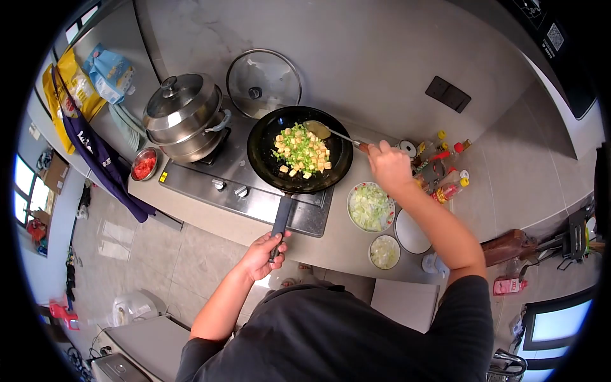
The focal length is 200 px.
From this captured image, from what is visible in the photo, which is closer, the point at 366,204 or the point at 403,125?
the point at 366,204

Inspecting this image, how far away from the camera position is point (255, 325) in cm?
29.4

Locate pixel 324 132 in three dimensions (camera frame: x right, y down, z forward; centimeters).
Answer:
(4.3, -22.2, 70.9)

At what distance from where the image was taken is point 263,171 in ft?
1.81

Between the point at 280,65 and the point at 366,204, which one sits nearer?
the point at 366,204

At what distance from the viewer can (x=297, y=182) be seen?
0.64 meters

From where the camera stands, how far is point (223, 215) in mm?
641

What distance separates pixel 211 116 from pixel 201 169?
275mm

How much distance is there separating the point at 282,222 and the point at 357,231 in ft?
1.00

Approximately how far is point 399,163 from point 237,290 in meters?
0.43

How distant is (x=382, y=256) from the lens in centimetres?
58.6

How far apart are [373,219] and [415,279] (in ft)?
1.06

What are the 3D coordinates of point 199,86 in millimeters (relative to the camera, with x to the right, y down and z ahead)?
(-338, -312, 442)

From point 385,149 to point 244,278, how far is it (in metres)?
0.41

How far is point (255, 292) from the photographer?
1354mm

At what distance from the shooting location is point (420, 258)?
2.188 ft

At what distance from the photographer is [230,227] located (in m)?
0.62

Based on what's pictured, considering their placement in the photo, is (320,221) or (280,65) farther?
(280,65)

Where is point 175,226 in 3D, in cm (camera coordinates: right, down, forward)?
(-112.2, 27.3, 127.8)

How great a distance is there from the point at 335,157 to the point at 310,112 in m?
0.19

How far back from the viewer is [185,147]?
53.3 centimetres

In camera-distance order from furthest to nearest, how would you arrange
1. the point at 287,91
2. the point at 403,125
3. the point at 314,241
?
the point at 403,125, the point at 287,91, the point at 314,241

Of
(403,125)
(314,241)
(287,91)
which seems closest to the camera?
(314,241)
